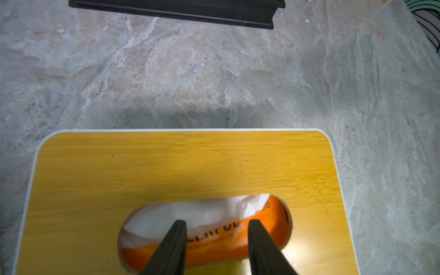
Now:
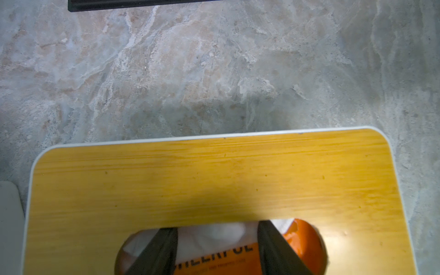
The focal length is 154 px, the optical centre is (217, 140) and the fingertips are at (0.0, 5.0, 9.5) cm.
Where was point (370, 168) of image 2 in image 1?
[319, 158]
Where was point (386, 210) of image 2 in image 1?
[329, 188]
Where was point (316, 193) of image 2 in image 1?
[283, 175]
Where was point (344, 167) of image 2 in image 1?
[301, 156]
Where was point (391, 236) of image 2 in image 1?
[333, 206]
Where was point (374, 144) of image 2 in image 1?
[320, 141]
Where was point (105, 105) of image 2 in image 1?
[99, 95]
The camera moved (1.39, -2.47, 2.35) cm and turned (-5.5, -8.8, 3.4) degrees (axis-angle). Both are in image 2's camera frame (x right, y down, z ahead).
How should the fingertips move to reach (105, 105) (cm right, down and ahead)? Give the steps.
In image 1: (99, 95)
Lens distortion: small
Without the rotation = (99, 95) rotated by (5.5, 8.8, -3.4) degrees = (128, 90)
Disparity in x = 128 - 105 = 23 px
Pixels from centre = 128 - 217 = -89 px
Depth = (focal length * move right - pixels from centre * move ahead) / disparity = (154 * 1.39 - (-89) * 2.35) / 23 = (214.06 - (-209.15)) / 23 = 423.21 / 23 = 18.4 cm
Right of the camera ~ -13.3 cm
Down from the camera ~ -3.9 cm
From the fingertips = (right, down, depth) - fingertips = (-13.3, -3.9, 18.4) - (0.0, 5.0, 9.5) = (-13.3, -8.9, 8.9) cm
Between the fingers? no
